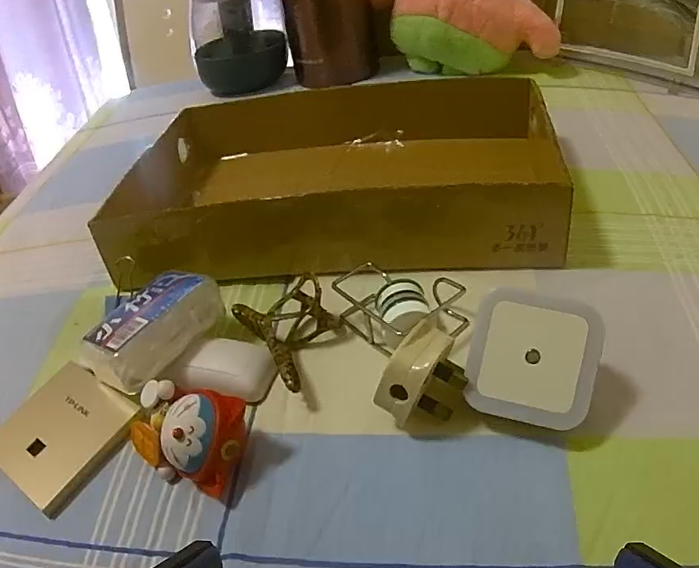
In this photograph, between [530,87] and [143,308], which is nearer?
[143,308]

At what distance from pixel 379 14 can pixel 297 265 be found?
0.476m

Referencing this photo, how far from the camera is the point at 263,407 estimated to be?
1.106 ft

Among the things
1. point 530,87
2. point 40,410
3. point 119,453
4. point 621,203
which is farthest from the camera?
point 530,87

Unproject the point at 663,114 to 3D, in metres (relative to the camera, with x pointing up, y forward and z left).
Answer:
(0.206, 0.594, -0.341)

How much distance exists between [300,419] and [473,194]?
173 millimetres

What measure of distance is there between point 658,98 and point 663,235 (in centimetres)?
30.9

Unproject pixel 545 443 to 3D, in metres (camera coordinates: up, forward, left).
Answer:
(-0.080, 0.287, -0.100)

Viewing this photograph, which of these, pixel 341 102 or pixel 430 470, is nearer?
pixel 430 470

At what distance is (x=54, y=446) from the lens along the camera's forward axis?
32.8cm

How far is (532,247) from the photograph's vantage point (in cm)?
38.9

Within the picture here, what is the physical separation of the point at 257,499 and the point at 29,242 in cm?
42.2

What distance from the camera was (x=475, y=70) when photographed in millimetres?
692

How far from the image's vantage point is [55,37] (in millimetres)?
1638

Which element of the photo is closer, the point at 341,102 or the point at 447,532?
the point at 447,532

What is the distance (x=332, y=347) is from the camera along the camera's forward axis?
1.207ft

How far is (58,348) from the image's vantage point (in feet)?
1.362

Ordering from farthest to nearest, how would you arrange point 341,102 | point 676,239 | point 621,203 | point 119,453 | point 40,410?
1. point 341,102
2. point 621,203
3. point 676,239
4. point 40,410
5. point 119,453

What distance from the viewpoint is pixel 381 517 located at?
0.269 metres

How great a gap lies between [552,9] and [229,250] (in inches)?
22.75

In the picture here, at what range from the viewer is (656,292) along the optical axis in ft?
1.206

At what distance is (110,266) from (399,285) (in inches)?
9.09

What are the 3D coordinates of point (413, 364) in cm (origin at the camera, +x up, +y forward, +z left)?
(-3.8, 28.3, -3.0)
